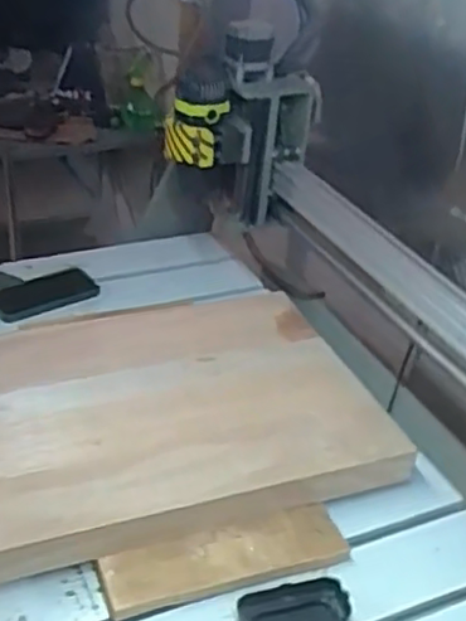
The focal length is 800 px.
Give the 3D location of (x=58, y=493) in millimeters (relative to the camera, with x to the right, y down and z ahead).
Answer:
(-177, 186, 800)

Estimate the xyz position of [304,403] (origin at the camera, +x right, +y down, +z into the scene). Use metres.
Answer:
(0.087, 0.115, 0.980)

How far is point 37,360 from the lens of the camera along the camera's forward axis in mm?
990

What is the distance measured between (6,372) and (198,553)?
338mm

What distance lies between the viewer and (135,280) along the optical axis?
1.303 metres

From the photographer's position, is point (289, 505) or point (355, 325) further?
point (355, 325)

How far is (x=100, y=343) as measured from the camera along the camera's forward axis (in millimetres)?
1016

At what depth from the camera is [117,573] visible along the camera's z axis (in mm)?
794

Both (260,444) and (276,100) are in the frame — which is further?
(276,100)

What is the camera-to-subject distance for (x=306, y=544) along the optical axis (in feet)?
2.784

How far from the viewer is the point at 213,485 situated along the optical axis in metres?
0.833

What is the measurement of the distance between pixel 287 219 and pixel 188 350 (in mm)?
306

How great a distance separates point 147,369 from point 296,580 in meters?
0.326

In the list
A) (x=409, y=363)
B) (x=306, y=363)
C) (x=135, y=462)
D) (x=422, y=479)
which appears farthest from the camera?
(x=409, y=363)

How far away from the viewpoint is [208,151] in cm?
113.1

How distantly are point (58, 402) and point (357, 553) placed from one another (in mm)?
382

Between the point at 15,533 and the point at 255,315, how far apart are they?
497mm

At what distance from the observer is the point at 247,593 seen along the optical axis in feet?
2.592

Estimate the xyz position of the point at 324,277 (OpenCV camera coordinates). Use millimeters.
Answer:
(157, -56, 1397)

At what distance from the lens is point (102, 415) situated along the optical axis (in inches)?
35.82

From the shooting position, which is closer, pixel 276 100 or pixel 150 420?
pixel 150 420

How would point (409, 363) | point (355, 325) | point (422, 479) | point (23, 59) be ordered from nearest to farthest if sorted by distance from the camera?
point (422, 479) < point (409, 363) < point (355, 325) < point (23, 59)

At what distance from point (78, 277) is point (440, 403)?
1.994 feet
